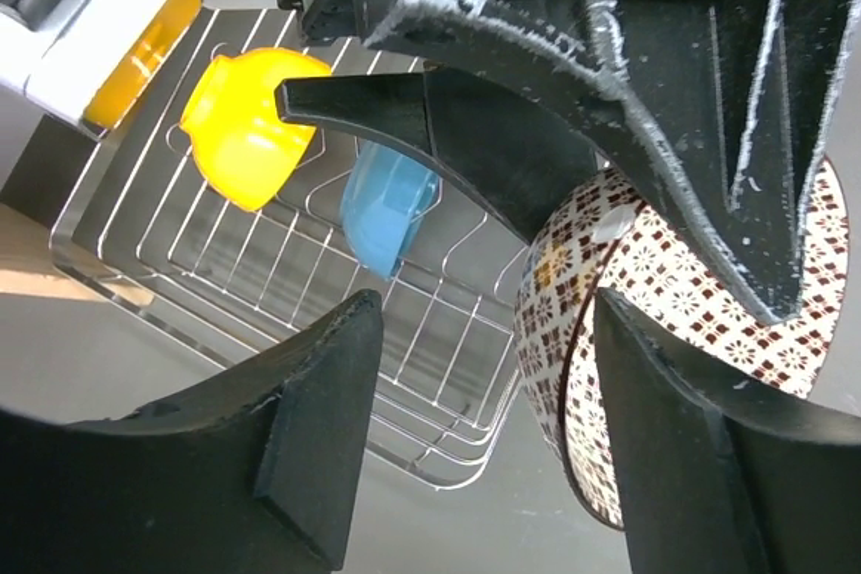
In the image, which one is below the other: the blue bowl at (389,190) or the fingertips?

The fingertips.

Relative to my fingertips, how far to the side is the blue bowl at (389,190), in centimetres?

Left 5.5 cm.

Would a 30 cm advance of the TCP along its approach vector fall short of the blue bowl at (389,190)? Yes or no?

No.

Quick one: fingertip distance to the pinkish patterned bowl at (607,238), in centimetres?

3.7 cm.

